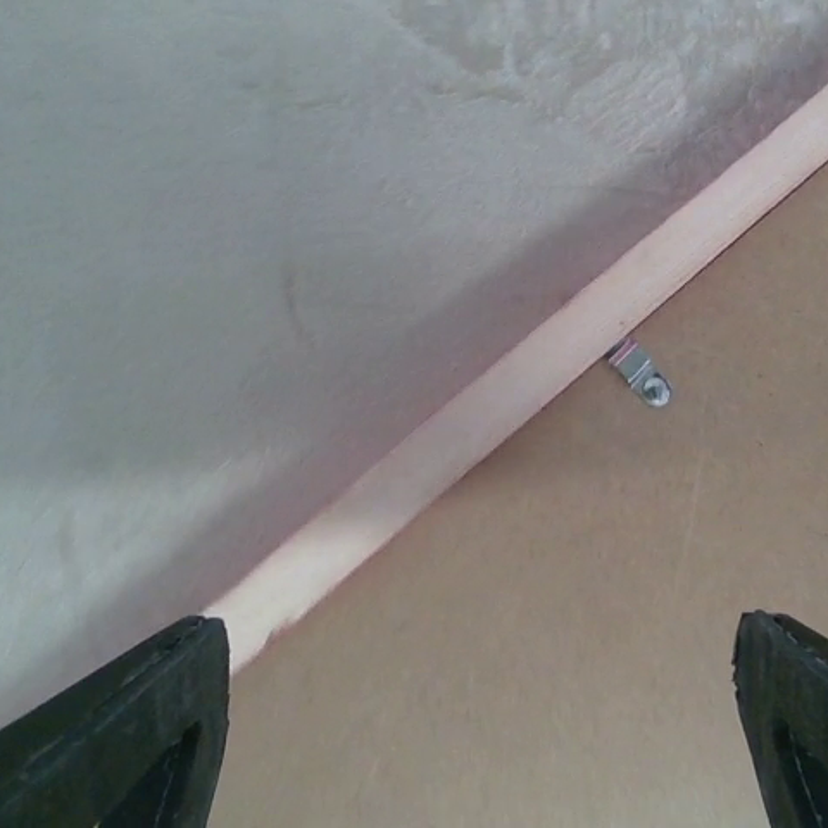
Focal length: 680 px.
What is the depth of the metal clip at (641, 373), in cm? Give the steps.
True size ≈ 1.9 cm
Edge pixels: (617, 345), (666, 402)
Size in the image = √((666 - 617)² + (402 - 345)²) = 75 px
Depth = focal length × true size / size in the image = 680 × 1.9 / 75 = 17.2 cm
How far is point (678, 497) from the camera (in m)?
0.163
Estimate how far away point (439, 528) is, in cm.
15.6
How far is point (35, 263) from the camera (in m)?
0.155
